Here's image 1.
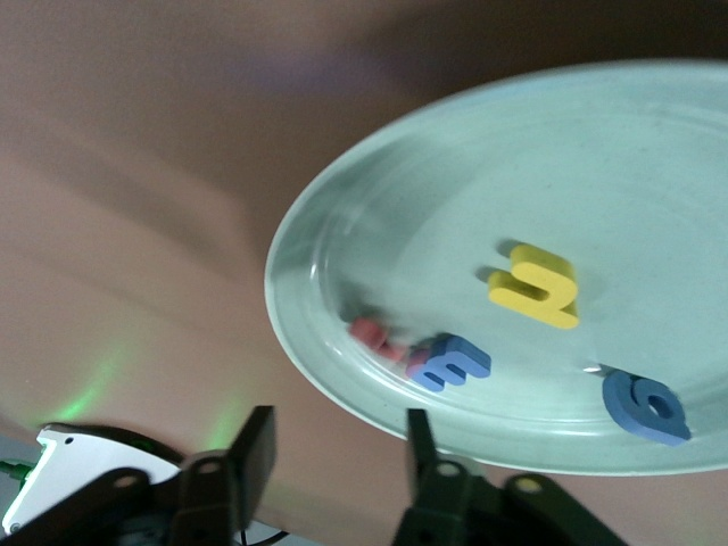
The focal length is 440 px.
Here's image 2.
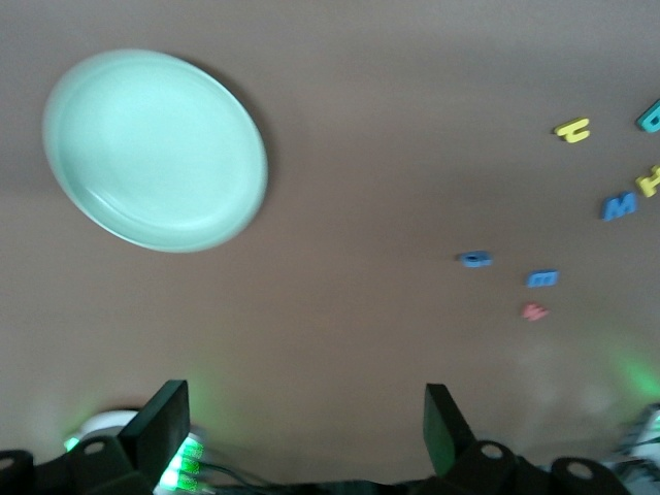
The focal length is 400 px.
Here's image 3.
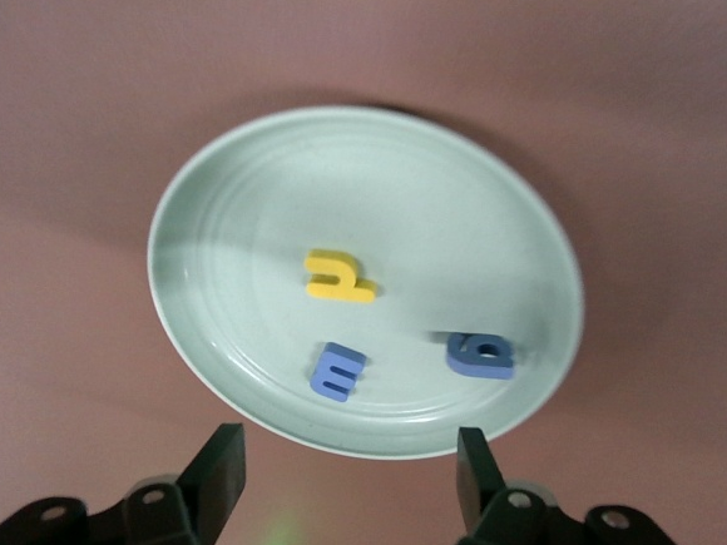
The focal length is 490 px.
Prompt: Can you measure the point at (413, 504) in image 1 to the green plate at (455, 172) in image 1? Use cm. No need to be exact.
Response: 9 centimetres.

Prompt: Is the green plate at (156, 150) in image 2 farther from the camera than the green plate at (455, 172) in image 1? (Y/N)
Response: Y.

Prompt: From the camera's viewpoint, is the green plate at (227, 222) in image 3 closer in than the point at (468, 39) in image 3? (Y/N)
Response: N.

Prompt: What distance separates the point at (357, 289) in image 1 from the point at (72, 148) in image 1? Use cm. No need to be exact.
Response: 12 centimetres.

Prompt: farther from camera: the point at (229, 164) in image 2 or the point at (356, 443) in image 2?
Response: The point at (356, 443) in image 2.

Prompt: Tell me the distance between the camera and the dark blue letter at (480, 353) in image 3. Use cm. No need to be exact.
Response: 24 centimetres.

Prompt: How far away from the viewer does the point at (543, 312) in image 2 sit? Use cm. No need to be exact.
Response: 59 centimetres.

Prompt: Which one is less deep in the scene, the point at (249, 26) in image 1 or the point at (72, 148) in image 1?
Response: The point at (249, 26) in image 1.

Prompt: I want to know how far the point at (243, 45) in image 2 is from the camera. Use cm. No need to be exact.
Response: 36 centimetres.

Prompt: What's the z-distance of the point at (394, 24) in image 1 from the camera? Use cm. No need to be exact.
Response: 11 centimetres.

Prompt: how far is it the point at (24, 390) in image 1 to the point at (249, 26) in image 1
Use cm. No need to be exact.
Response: 43 centimetres.

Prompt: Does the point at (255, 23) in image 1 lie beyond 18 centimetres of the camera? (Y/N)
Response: N.

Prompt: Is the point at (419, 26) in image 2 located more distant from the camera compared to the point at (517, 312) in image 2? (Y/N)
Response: N.

